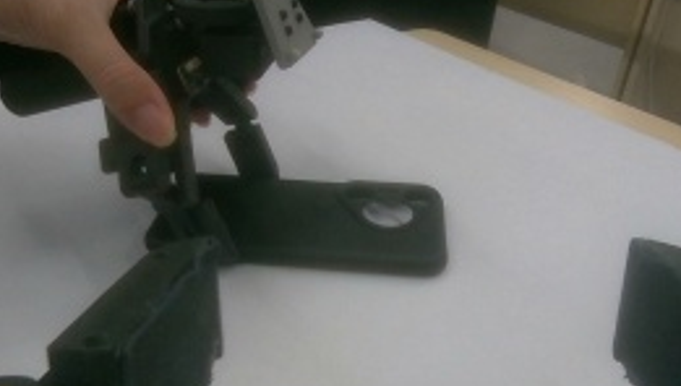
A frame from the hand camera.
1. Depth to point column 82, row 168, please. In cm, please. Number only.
38.9
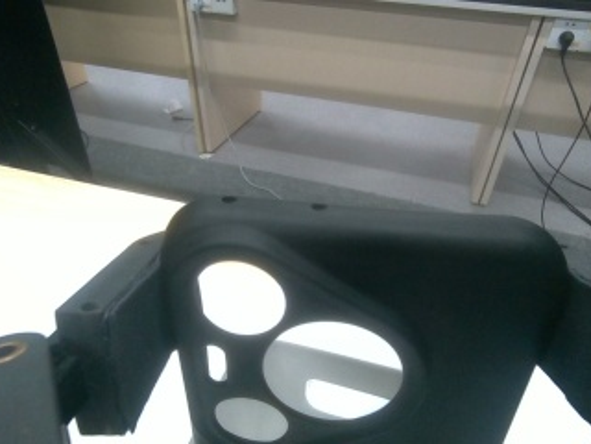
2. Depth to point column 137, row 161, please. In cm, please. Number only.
176.0
